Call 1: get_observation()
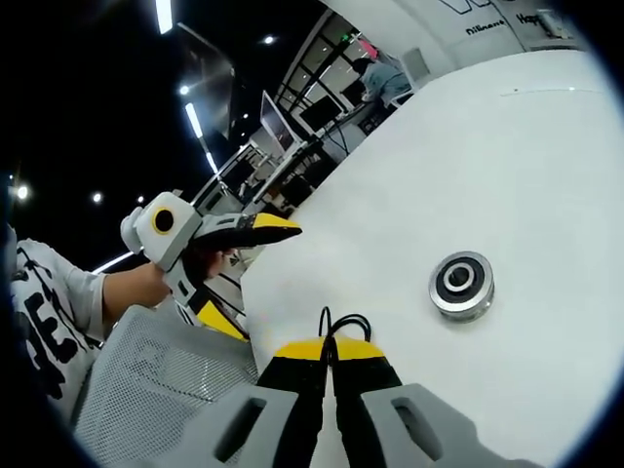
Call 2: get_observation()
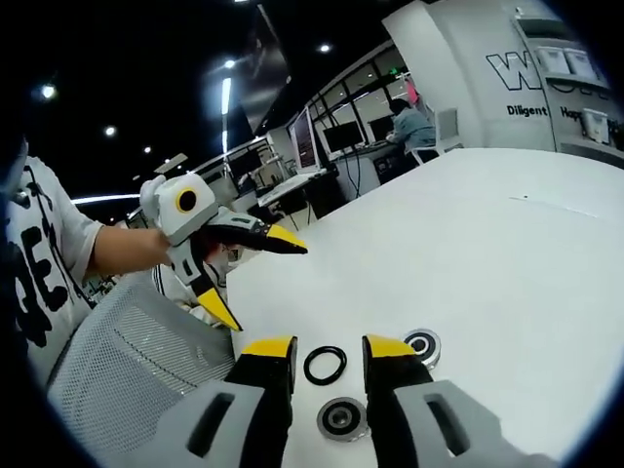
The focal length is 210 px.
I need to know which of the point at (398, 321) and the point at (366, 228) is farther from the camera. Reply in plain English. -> Of the point at (398, 321) and the point at (366, 228), the camera is farther from the point at (366, 228).
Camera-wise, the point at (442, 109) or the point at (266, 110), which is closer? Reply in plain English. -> Checking the point at (442, 109) against the point at (266, 110), the one with less depth is the point at (266, 110).
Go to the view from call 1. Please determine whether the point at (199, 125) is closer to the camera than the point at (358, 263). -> no
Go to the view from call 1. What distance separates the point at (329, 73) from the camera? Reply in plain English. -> The camera sees the point at (329, 73) at a depth of 292.2cm.
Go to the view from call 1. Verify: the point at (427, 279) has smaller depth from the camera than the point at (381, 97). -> yes
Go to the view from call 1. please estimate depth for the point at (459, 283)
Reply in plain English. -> The distance between the lens and the point at (459, 283) is 9.7cm.
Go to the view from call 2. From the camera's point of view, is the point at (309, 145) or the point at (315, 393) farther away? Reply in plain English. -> For the point at (315, 393) versus the point at (309, 145), the deeper object is the point at (309, 145).
